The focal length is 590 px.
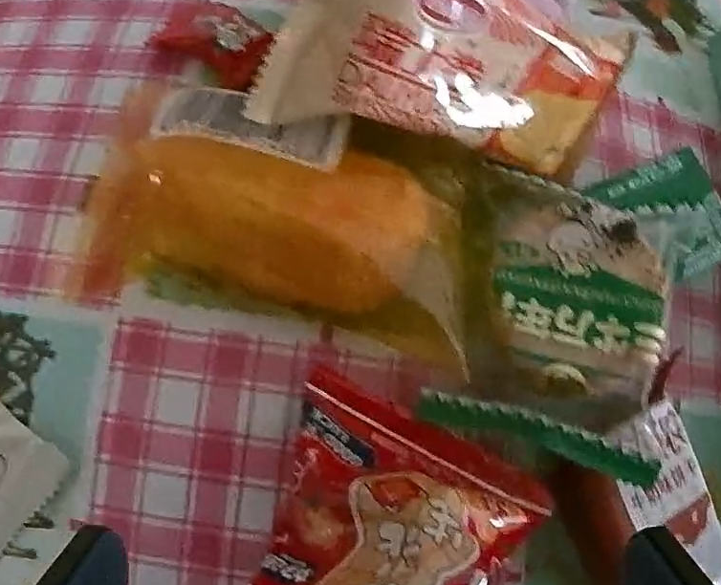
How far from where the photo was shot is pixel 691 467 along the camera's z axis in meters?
0.150

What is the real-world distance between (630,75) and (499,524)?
0.631ft

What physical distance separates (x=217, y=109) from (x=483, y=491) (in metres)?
0.123

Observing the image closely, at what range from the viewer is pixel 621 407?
0.133 m

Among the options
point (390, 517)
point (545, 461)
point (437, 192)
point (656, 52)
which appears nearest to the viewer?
point (390, 517)

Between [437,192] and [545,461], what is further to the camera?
[545,461]

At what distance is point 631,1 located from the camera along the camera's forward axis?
0.237 meters

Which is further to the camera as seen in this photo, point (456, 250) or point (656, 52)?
point (656, 52)

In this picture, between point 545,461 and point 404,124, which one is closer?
point 404,124

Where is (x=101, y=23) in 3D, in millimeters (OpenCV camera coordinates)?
(-96, -103, 189)

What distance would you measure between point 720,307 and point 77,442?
0.227 m

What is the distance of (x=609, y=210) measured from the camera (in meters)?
0.143

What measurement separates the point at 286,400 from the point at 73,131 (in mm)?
115

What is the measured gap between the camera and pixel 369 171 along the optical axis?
142mm

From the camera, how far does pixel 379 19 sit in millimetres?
123

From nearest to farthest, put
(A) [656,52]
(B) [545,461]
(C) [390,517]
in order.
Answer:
1. (C) [390,517]
2. (B) [545,461]
3. (A) [656,52]

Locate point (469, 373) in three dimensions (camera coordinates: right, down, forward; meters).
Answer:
(0.028, 0.020, 0.147)

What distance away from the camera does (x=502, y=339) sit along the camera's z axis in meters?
0.141

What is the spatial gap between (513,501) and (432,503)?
35 mm

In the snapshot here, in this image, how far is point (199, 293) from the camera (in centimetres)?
16.7

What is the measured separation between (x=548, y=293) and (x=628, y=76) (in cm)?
13.8

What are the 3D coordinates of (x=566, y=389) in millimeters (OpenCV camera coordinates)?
(50, 23, 136)

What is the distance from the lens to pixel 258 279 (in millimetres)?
148
